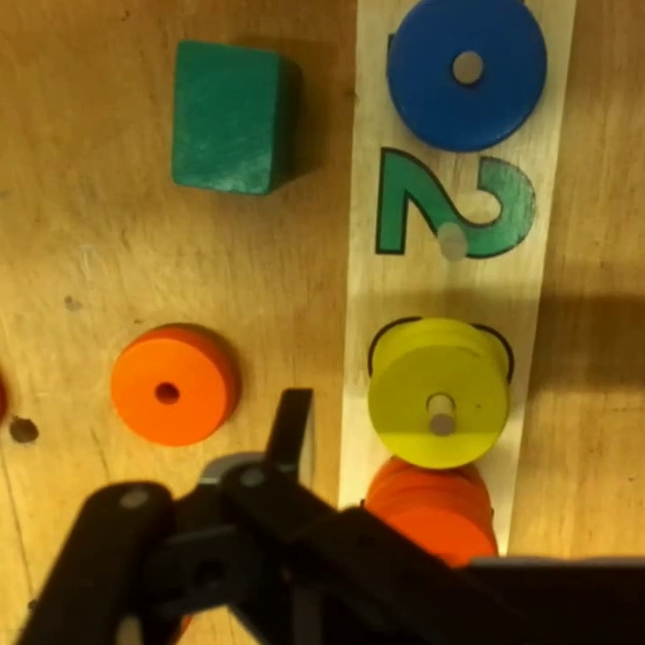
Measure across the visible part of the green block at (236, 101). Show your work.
Real span ≈ 3.2 cm
Edges: (228, 191), (241, 46)
Apparent span = √((241 − 228)² + (191 − 46)²) = 146 px
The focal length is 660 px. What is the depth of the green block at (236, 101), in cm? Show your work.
Depth = focal length × real span / apparent span = 660 × 3.2 / 146 = 14.5 cm
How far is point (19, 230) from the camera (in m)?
0.193
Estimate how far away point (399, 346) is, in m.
0.177
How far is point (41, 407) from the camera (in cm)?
21.1
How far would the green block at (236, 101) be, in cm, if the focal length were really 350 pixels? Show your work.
Depth = focal length × real span / apparent span = 350 × 3.2 / 146 = 7.7 cm
